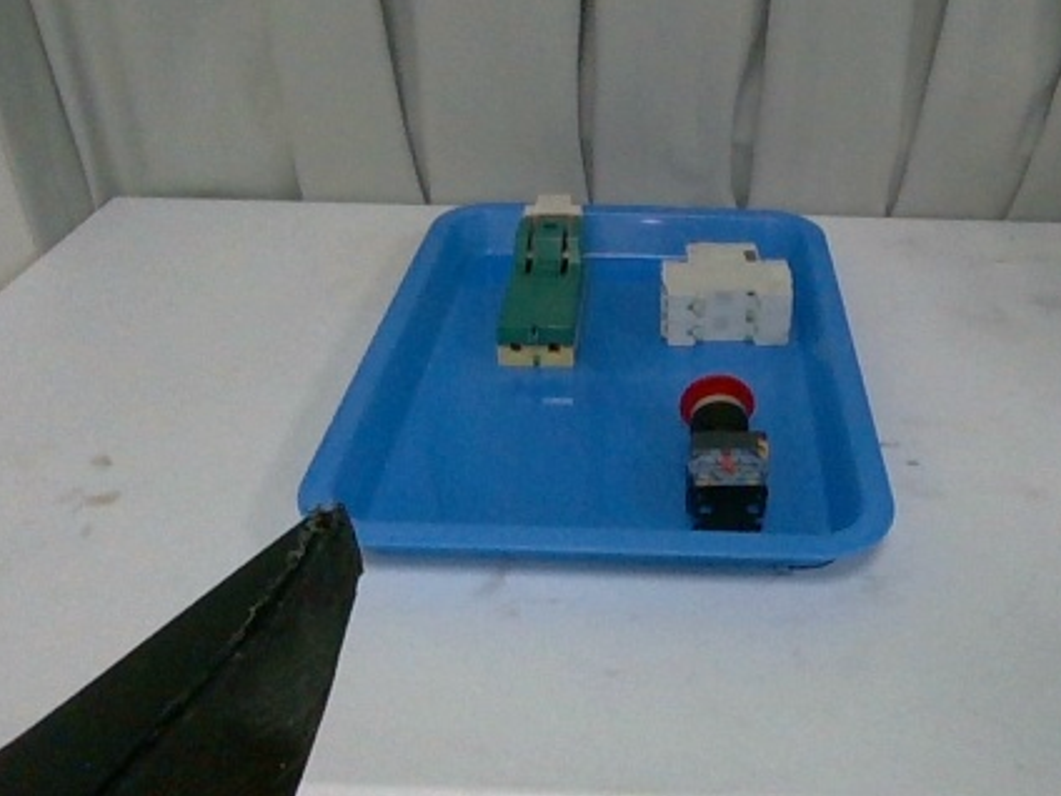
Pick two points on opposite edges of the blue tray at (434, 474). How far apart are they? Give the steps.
Physical span ≈ 26.2 cm
Edges: (355, 373), (865, 390)
Apparent span = sqrt((865 - 355)^2 + (390 - 373)^2) = 510 px
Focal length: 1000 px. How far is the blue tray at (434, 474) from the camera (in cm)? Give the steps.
Distance = focal length * physical span / apparent span = 1000 * 26.2 / 510 = 51.4 cm
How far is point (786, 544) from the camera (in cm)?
42.5
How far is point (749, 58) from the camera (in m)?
0.681
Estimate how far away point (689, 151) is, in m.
0.717
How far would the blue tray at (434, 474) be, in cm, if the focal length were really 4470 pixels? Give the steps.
Distance = focal length * physical span / apparent span = 4470 * 26.2 / 510 = 229.6 cm
